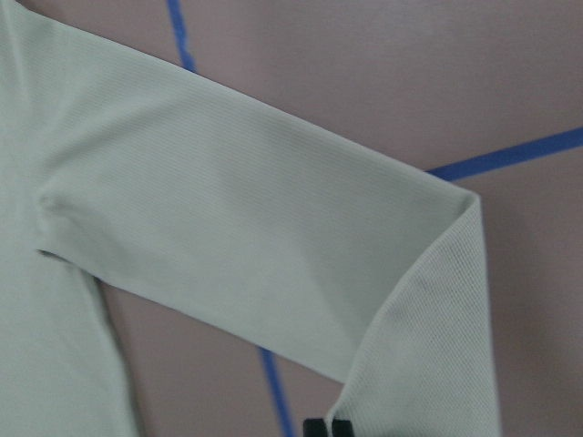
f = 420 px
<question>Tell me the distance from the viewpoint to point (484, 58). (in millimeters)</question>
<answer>236</answer>
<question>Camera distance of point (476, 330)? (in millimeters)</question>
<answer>202</answer>
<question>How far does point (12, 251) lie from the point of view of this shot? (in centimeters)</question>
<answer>33.9</answer>
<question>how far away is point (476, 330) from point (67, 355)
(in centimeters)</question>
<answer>30.8</answer>
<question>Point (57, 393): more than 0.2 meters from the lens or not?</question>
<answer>yes</answer>
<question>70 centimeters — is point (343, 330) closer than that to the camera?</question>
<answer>yes</answer>
